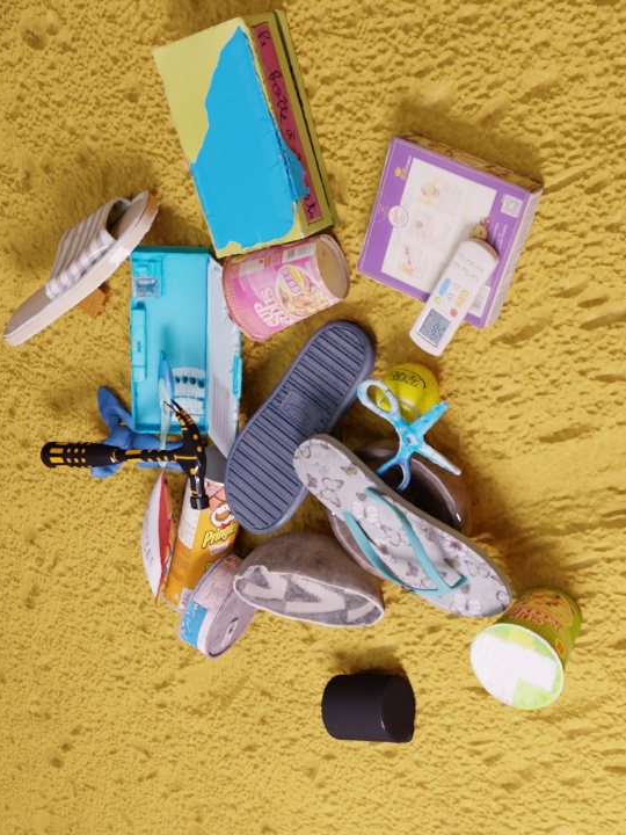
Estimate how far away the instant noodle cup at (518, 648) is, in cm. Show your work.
Edges: (533, 589), (532, 709)
Physical size across the view ≈ 12.5 cm
Size in the image = √((533 − 532)² + (709 − 589)²) = 120 px
Focal length ≈ 1060 px
Distance = focal length × physical size ÷ size in the image = 1060 × 12.5 ÷ 120 = 110.4 cm
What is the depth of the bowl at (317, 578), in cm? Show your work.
Edges: (233, 579), (384, 609)
Physical size across the view ≈ 17.7 cm
Size in the image = √((384 − 233)² + (609 − 579)²) = 154 px
Distance = focal length × physical size ÷ size in the image = 1060 × 17.7 ÷ 154 = 121.8 cm
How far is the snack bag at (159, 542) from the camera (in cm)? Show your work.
Edges: (161, 470), (155, 599)
Physical size across the view ≈ 15.9 cm
Size in the image = √((161 − 155)² + (599 − 470)²) = 129 px
Distance = focal length × physical size ÷ size in the image = 1060 × 15.9 ÷ 129 = 130.7 cm
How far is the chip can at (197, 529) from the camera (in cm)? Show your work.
Edges: (218, 449), (182, 612)
Physical size across the view ≈ 20.7 cm
Size in the image = √((218 − 182)² + (612 − 449)²) = 167 px
Distance = focal length × physical size ÷ size in the image = 1060 × 20.7 ÷ 167 = 131.4 cm
